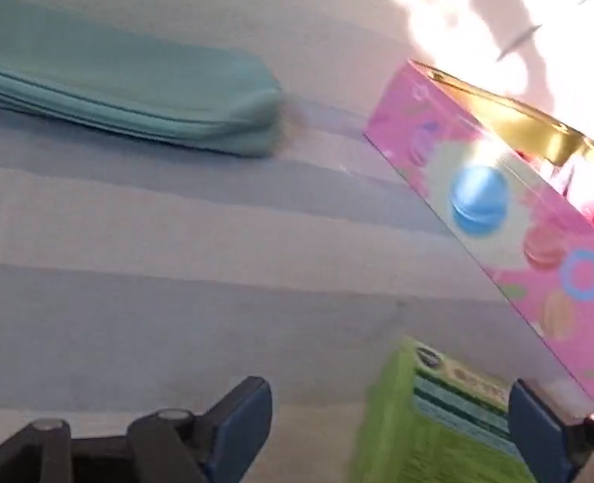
Prompt: Is the point at (74,194) at a shallower depth than the point at (244,142)? True or false?
Response: true

Prompt: Say the depth of the point at (189,216).
Response: Looking through the camera, the point at (189,216) is about 26.3cm away.

Prompt: whether the point at (81,55) is farther from the viewer than the point at (241,271)
True or false?
Response: true

